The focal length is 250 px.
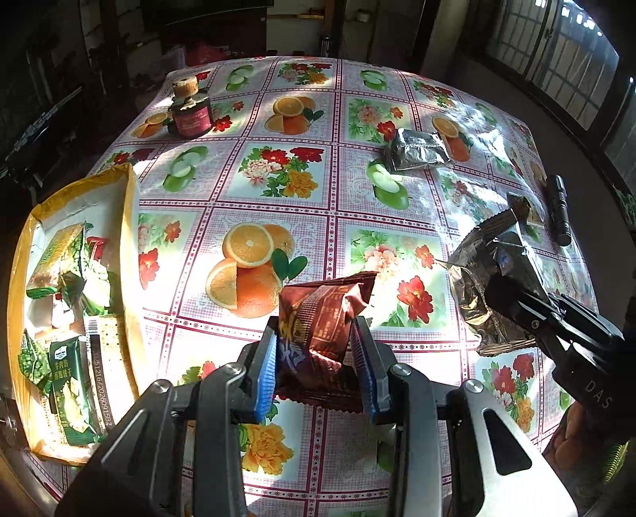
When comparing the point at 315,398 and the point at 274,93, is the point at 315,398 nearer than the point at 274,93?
Yes

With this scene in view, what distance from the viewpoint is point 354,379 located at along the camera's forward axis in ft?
0.305

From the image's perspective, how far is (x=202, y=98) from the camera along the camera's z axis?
25.5cm

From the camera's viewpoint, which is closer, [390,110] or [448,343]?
[448,343]

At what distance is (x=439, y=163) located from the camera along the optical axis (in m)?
0.266

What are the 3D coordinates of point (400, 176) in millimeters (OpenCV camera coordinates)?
(101, -103, 268)

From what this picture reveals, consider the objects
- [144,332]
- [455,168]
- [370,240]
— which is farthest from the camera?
[455,168]

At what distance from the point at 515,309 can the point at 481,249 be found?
4.3 cm

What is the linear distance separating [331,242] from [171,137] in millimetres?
297

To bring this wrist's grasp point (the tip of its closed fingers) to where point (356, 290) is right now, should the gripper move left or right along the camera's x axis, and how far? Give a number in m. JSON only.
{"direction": "right", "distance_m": 0.018}

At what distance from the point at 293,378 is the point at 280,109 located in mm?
353

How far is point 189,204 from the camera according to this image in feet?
0.745

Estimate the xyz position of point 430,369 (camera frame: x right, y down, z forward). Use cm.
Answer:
(9.2, 8.5, 16.7)

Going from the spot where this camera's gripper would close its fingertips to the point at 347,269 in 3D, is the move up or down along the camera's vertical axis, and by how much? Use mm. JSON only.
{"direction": "up", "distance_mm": 29}

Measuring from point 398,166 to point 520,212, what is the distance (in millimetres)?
211

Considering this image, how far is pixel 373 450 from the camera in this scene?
0.438ft

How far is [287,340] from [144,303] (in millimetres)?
155

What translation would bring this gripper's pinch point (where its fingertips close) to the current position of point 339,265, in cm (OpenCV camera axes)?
(2.0, -3.2, 7.5)

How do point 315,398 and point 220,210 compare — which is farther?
point 220,210

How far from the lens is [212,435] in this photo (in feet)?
0.155

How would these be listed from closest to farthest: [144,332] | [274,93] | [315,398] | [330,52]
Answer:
[315,398], [144,332], [274,93], [330,52]

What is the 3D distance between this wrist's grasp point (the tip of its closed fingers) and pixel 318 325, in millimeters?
36

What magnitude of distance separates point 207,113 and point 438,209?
32.5 centimetres

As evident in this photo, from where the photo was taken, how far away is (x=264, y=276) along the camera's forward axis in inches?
7.71

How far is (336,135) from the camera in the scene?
29.8cm

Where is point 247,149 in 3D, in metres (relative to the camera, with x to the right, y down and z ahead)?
(-0.085, -0.140, 0.273)

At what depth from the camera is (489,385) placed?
15.9 cm
